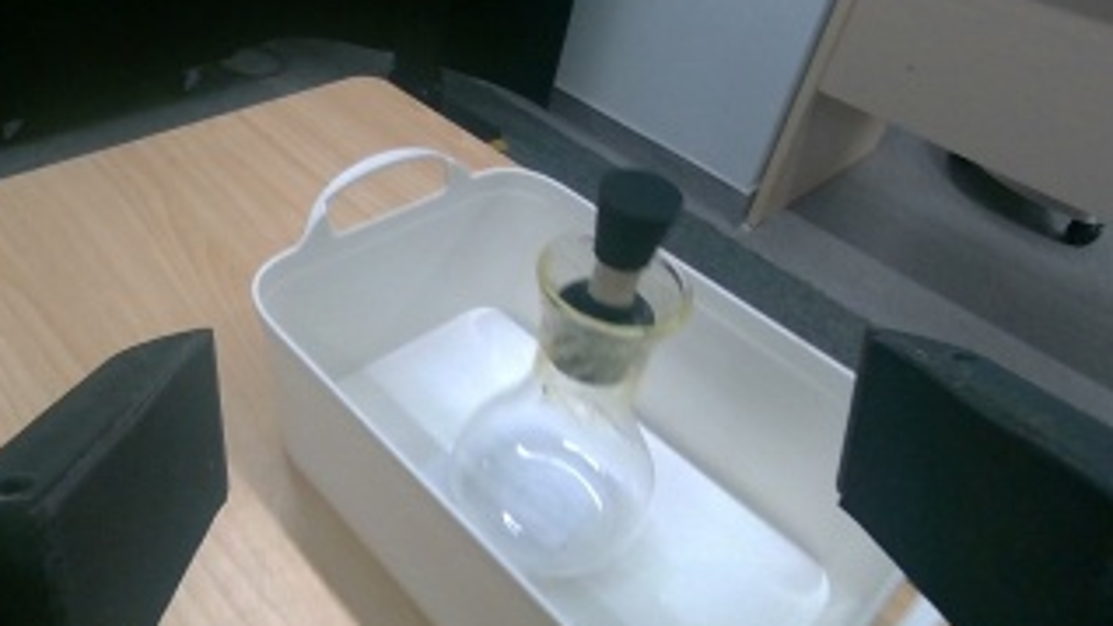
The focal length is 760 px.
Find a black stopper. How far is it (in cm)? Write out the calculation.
Position in the image: (642, 201)
Opposite edges: (638, 173), (638, 267)
Span in pixels = 267 - 173 = 94 px
Actual span ~ 3.0 cm
Distance from the camera = focal length * actual span / span in pixels = 760 * 3.0 / 94 = 24.3 cm
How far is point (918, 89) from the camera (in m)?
1.30
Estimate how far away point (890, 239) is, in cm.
166.5
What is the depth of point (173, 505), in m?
0.08
